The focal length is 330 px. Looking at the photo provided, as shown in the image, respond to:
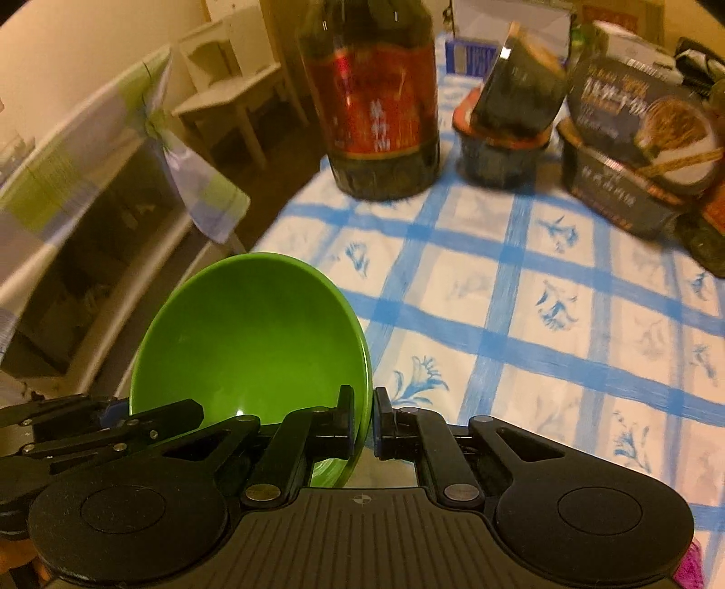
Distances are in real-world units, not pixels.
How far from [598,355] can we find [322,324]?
0.907ft

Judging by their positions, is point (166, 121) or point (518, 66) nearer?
point (518, 66)

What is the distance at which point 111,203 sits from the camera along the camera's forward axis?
0.973 meters

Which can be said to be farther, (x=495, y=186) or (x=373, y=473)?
(x=495, y=186)

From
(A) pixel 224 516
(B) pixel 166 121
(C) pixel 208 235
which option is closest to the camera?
(A) pixel 224 516

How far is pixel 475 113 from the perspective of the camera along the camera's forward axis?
1.069ft

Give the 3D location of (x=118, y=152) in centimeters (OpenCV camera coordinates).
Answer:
(-48.7, -32.2, 49.7)

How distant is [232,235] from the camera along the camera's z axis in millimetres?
860

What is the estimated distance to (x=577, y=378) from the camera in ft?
0.885

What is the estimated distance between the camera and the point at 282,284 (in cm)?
17.6

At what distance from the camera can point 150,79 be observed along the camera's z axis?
0.455 m

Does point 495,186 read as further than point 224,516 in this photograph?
Yes

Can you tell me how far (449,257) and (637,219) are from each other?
0.263 metres

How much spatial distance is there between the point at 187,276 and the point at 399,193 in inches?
23.34

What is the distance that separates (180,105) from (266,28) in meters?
0.522

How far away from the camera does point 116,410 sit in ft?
0.507

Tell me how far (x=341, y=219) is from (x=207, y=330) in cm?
28.6

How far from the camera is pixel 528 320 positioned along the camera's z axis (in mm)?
310

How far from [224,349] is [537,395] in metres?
0.259

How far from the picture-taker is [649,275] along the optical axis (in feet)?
0.995

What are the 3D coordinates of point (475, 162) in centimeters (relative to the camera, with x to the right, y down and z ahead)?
(15.1, -19.8, 39.9)

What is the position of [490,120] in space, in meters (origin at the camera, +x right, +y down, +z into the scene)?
(0.150, -0.222, 0.327)

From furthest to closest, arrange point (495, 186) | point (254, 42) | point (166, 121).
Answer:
point (254, 42)
point (166, 121)
point (495, 186)
